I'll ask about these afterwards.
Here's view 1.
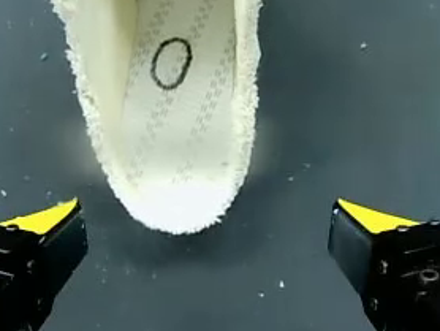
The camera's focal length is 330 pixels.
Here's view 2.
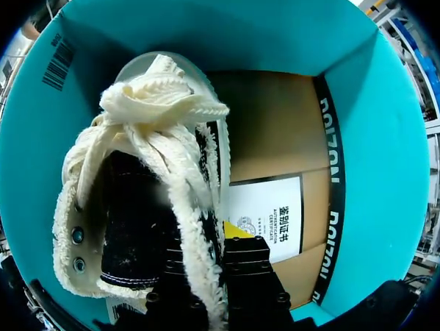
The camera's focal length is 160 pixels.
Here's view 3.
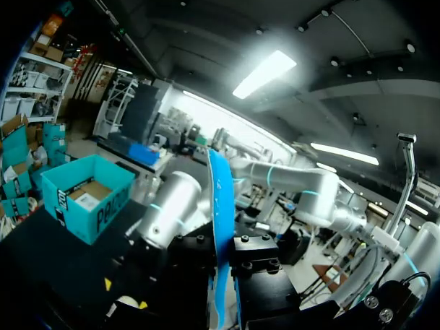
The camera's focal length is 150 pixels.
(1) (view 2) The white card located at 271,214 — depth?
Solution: 17.1 centimetres
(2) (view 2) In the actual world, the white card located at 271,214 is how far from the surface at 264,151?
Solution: 7.5 centimetres
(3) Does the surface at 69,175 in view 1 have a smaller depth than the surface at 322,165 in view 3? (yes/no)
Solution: Yes
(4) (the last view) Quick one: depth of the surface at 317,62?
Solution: 167.7 centimetres
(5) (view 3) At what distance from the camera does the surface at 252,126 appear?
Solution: 508.5 centimetres
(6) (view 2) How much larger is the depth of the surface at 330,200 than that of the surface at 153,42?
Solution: 7.0 centimetres
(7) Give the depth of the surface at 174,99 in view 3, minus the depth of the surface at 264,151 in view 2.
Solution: 454.8 centimetres
